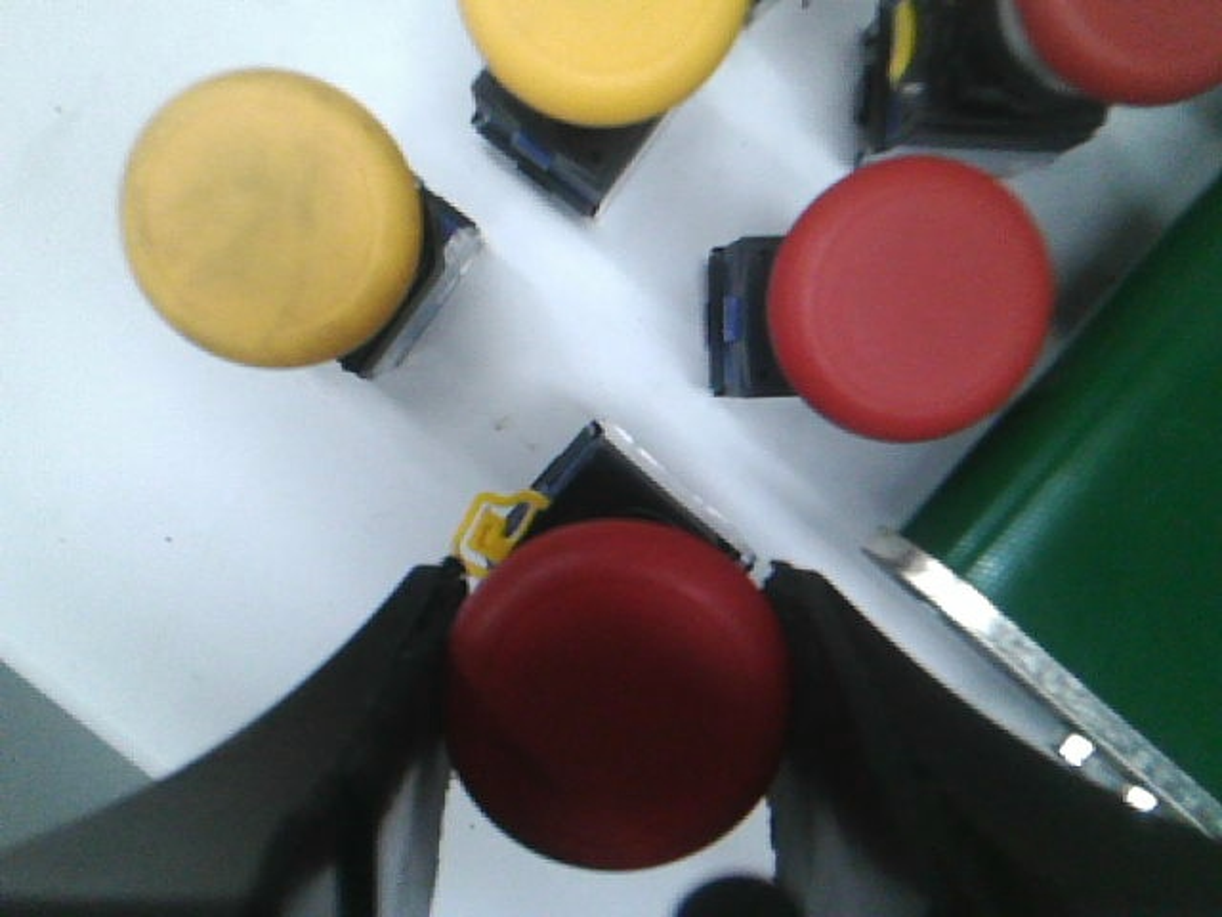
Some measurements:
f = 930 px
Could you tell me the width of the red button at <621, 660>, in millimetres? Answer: 38 mm
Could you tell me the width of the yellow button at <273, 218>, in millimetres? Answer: 38 mm
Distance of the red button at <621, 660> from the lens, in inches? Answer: 4.0 in
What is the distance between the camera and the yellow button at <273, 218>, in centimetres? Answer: 12.2 cm
